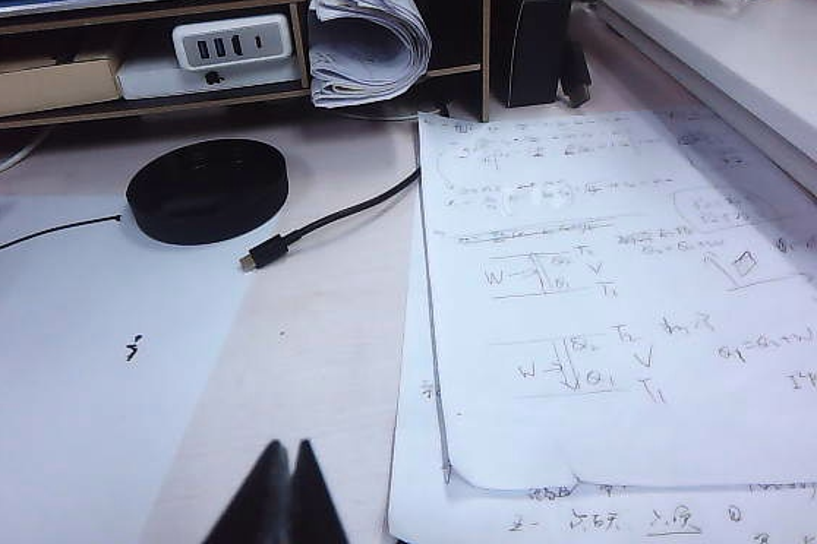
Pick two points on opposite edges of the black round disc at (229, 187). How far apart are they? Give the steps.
Physical size ≈ 9.6 cm
Opposite edges: (129, 208), (287, 176)
Size in the image = √((287 − 129)² + (208 − 176)²) = 161 px
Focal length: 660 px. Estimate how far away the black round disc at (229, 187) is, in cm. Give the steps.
Depth = focal length × physical size ÷ size in the image = 660 × 9.6 ÷ 161 = 39.4 cm
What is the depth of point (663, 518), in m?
0.22
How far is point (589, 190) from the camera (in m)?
0.39
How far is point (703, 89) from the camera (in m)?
0.45
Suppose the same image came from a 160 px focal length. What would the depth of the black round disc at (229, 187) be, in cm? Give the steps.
Depth = focal length × physical size ÷ size in the image = 160 × 9.6 ÷ 161 = 9.5 cm
